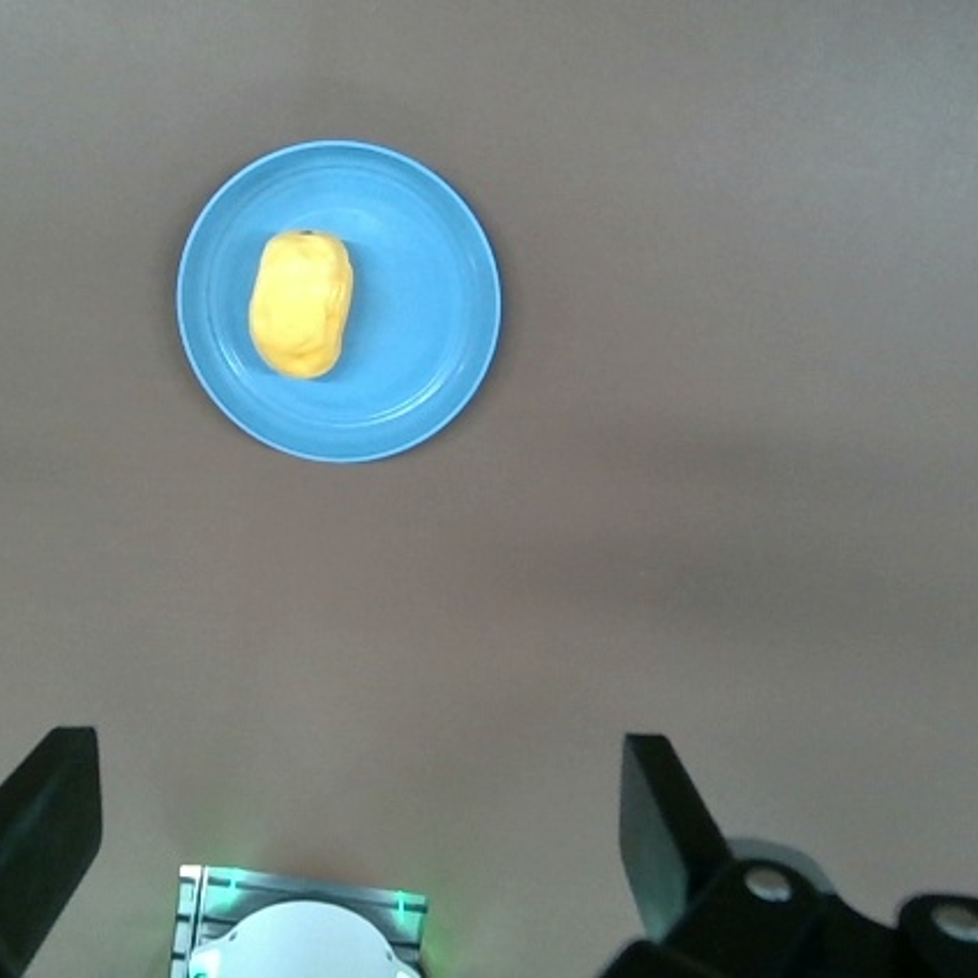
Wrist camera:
Input: How far off are the gripper fingertips from the plate at (x=425, y=303), in inches?
Output: 16.7
